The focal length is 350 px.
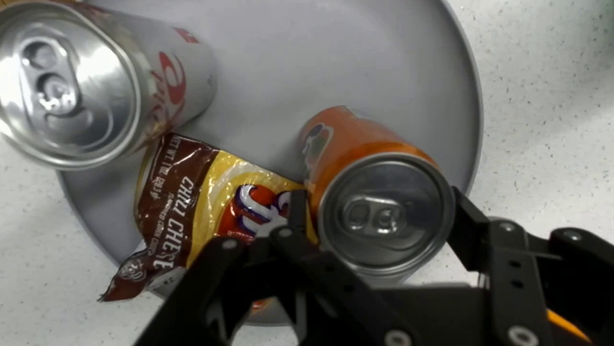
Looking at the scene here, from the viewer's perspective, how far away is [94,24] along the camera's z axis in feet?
0.351

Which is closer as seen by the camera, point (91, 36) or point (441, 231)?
point (91, 36)

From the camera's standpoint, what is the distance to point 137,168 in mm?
231

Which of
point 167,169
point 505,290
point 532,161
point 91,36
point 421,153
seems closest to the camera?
point 505,290

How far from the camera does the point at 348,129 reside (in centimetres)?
16.9

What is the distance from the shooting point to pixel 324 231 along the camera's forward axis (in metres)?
0.146

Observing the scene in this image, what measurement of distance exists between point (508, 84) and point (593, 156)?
0.286 ft

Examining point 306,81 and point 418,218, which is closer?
point 418,218

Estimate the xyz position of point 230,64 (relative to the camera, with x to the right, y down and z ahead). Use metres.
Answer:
(-0.049, -0.064, 0.213)

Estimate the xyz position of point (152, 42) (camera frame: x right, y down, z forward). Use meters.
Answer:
(-0.059, -0.047, 0.130)

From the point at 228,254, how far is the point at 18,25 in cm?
9.5

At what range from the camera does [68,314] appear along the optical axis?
0.887ft

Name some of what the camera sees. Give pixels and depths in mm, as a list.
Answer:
- chip bag (206, 207): 221 mm
- silver soda can (67, 91): 113 mm

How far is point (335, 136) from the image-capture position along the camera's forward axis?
171 millimetres

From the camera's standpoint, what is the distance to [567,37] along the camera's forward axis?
22.0 centimetres

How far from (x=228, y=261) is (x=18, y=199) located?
0.218 metres

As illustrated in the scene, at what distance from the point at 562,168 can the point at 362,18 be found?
0.584 feet

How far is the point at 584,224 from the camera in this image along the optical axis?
0.872 feet
